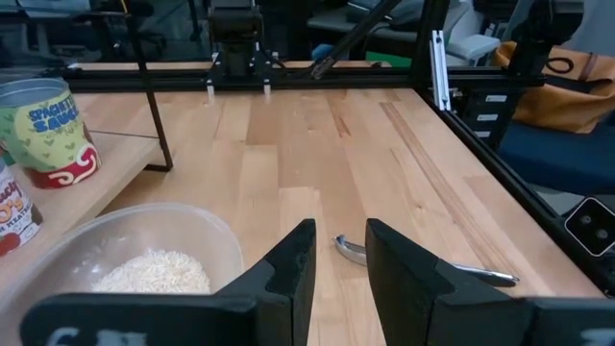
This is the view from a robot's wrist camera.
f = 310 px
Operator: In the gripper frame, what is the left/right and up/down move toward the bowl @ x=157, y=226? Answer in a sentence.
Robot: In the tool frame, pointing the fingers straight at the bowl @ x=157, y=226 calls for a shift of 14.6 centimeters left and 7.9 centimeters down.
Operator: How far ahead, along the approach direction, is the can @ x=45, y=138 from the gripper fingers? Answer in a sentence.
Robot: The fingertips would come level with the can @ x=45, y=138 after a forward move of 16.0 centimeters.
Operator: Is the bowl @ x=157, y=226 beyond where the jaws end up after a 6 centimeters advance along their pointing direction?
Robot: Yes
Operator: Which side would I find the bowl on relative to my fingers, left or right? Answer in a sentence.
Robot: The bowl is positioned to the gripper's left.
